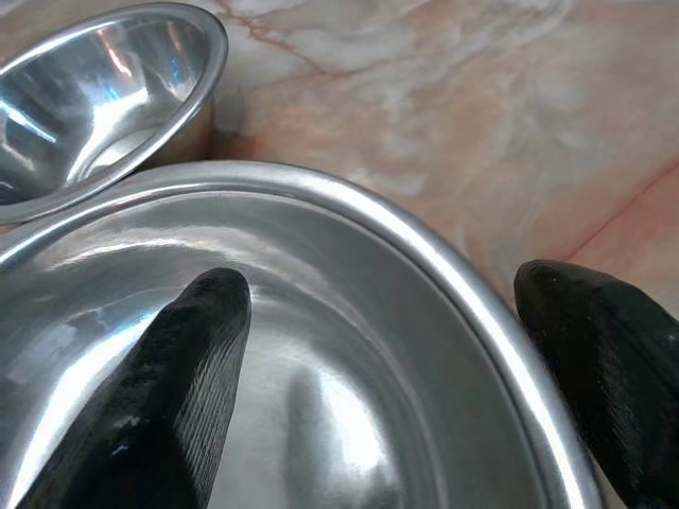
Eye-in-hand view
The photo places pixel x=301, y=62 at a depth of 21.9 cm.
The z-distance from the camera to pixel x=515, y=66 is 18.9 cm.
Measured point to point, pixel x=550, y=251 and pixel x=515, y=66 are 9.8 cm apart.
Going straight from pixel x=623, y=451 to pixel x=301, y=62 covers 20.9 cm.
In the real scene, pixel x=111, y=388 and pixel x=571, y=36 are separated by 22.5 cm, point to point.
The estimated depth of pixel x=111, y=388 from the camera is 6.0 cm.
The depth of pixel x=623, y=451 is 6.6 cm.
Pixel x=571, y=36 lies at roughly 19.4 cm from the camera.
